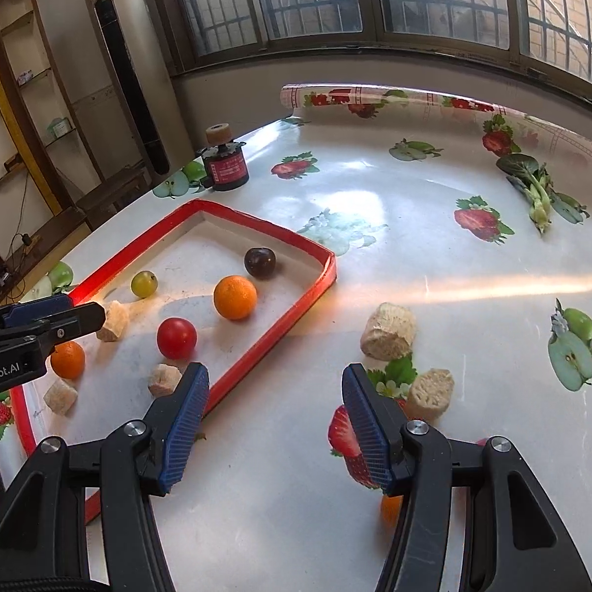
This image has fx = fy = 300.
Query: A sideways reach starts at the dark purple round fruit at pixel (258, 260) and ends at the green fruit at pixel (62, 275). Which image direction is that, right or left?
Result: Left
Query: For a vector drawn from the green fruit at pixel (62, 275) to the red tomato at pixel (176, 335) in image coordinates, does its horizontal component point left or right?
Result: Right
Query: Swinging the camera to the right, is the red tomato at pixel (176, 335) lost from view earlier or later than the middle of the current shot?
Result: Earlier
